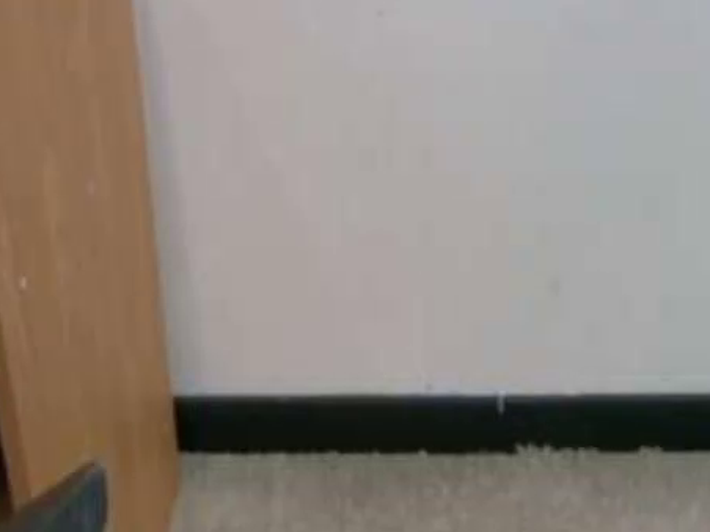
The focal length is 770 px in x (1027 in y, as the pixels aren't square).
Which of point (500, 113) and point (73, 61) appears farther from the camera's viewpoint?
point (500, 113)

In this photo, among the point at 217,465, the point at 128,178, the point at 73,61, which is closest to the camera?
the point at 73,61

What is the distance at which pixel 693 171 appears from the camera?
748 millimetres

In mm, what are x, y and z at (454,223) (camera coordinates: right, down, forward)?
(100, -30, 764)

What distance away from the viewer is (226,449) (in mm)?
840

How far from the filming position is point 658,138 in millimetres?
738

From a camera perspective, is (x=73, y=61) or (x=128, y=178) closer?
(x=73, y=61)

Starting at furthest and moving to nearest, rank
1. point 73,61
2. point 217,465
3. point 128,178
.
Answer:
point 217,465 > point 128,178 > point 73,61

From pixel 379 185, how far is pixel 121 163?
243 millimetres

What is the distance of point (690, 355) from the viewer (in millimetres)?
811

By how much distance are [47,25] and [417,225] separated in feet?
1.258

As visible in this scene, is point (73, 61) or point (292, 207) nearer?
point (73, 61)

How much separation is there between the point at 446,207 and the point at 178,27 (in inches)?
10.94

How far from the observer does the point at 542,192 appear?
0.754m

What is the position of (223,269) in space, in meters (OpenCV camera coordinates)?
(-0.129, 0.004, 0.776)

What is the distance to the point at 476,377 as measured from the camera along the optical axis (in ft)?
2.687

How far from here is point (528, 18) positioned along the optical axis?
0.705 m

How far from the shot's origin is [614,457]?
84.0 centimetres

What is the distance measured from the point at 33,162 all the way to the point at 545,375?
0.552 metres

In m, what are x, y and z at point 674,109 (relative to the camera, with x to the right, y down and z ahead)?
(0.301, -0.109, 0.730)

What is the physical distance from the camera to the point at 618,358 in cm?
81.3

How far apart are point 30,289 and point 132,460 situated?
0.222 metres

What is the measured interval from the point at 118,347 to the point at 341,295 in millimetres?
251
